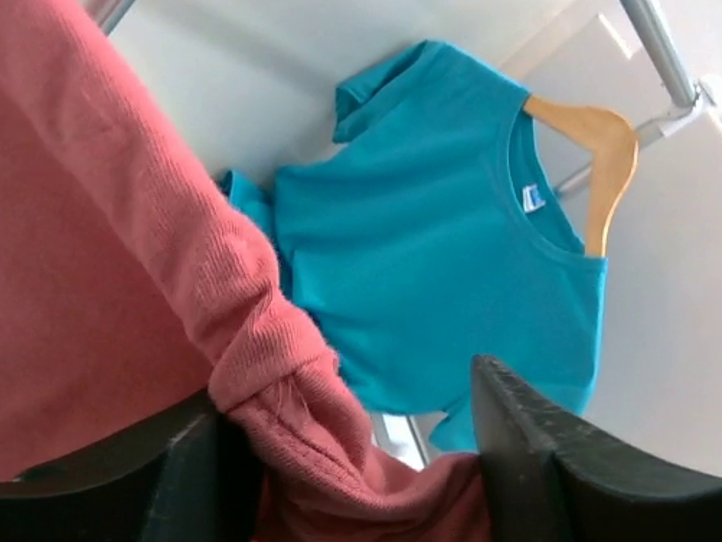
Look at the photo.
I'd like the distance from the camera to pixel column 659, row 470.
6.8cm.
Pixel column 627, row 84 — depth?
70.2cm.
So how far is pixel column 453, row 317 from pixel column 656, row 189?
30.2cm.
